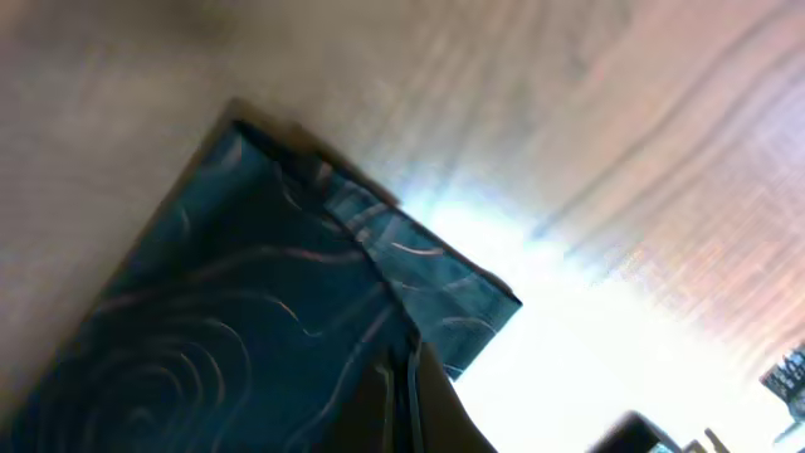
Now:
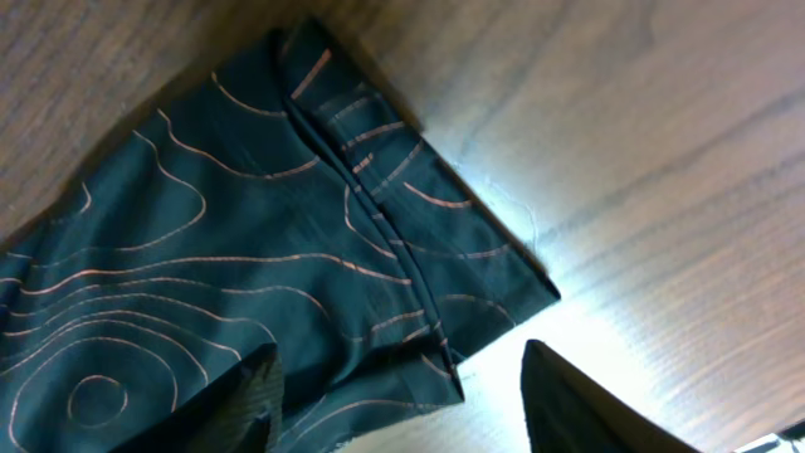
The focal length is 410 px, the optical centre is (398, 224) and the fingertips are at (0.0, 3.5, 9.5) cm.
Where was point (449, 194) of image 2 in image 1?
[426, 245]
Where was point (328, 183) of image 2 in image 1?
[344, 258]
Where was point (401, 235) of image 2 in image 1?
[398, 281]
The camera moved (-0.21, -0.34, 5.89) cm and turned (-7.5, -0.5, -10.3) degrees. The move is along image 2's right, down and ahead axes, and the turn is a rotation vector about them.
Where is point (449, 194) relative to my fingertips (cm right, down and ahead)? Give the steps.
In image 1: (426, 245)
Lens distortion: small
Without the rotation = (426, 245) rotated by (7.5, 0.5, 10.3) degrees = (430, 197)
Shift in x = 430 − 449 = -19 px
Pixels from centre = 430 − 398 = 32 px
Depth = (focal length × move right − pixels from centre × move ahead) ÷ shift = (410 × (-0.21) − 32 × 5.89) ÷ (-19) = (-86.1 − 188.48) ÷ (-19) = -274.58 ÷ (-19) = 14.5 cm
Right of the camera = (x − centre x) × depth ÷ focal length = (449 − 398) × 14.5 ÷ 410 = 1.8 cm
Down from the camera = (y − centre y) × depth ÷ focal length = (194 − 224) × 14.5 ÷ 410 = -1.1 cm
From the fingertips = (right, down, depth) − fingertips = (1.8, -1.1, 14.5) − (0.0, 3.5, 9.5) = (1.8, -4.6, 5.0) cm
Would closing now pinch that exact spot? no
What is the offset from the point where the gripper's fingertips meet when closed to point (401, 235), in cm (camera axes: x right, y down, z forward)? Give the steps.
In image 1: (398, 281)
Lens distortion: small
Without the rotation = (398, 281) rotated by (7.5, 0.5, 10.3) degrees = (396, 227)
Shift in y = 227 − 235 = -8 px, too small to triangulate
Estimated depth ≈ 14.8 cm
Right of the camera = (x − centre x) × depth ÷ focal length = (401 − 398) × 14.8 ÷ 410 = 0.1 cm
Down from the camera = (y − centre y) × depth ÷ focal length = (235 − 224) × 14.8 ÷ 410 = 0.4 cm
From the fingertips = (right, down, depth) − fingertips = (0.1, 0.4, 14.8) − (0.0, 3.5, 9.5) = (0.1, -3.1, 5.3) cm
Would closing now pinch that exact spot? no
